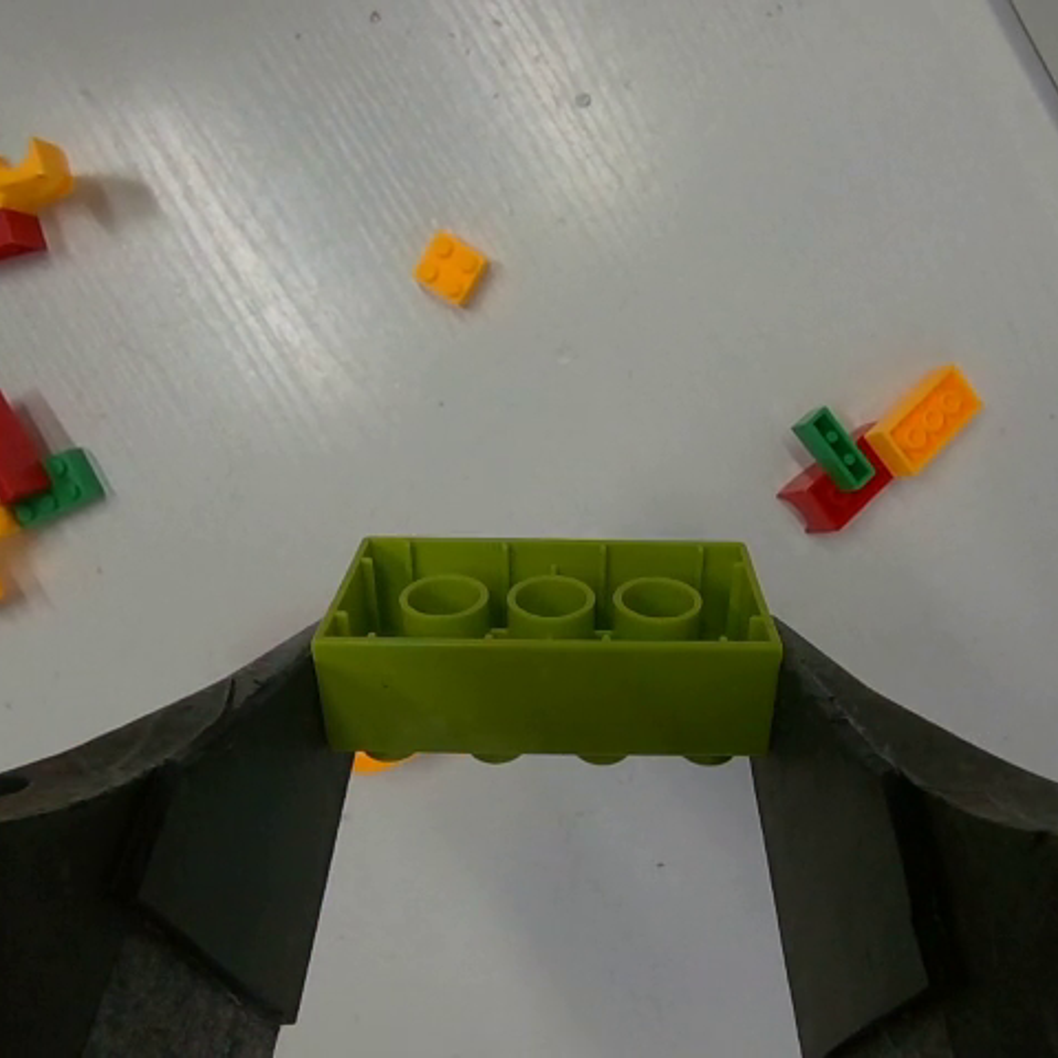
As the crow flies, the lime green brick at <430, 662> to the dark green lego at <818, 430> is 153 millimeters.
